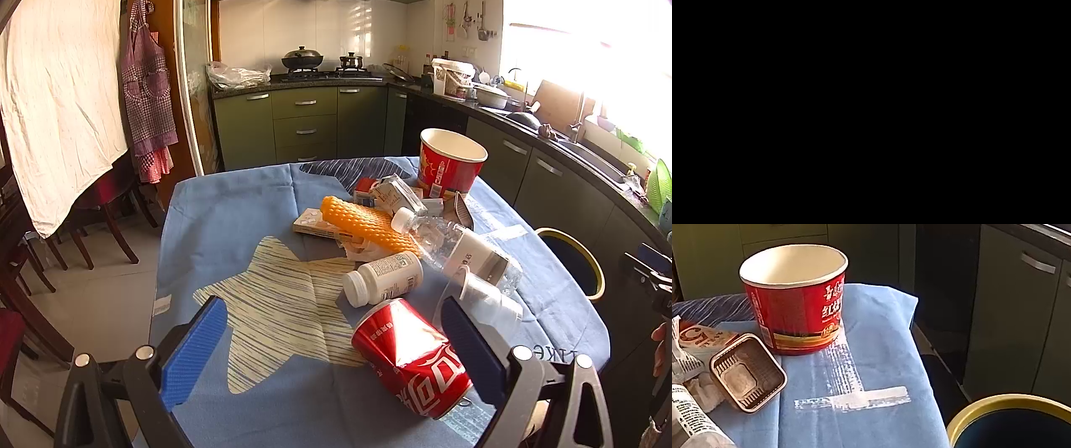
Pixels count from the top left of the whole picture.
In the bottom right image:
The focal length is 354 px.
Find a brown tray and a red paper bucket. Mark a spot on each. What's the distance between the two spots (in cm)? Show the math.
Brown tray: at (747, 379), depth ≈ 37.2 cm
Red paper bucket: at (796, 298), depth ≈ 38.8 cm
Difference across the image ≈ 10.4 cm
Depth difference = 38.8 - 37.2 = 1.6 cm
Straight-line distance = √(difference across the image² + depth difference²) = √(10.4² + 1.6²) = 10.5 cm
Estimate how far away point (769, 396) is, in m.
0.363
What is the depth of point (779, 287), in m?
0.378
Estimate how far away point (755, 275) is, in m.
0.432
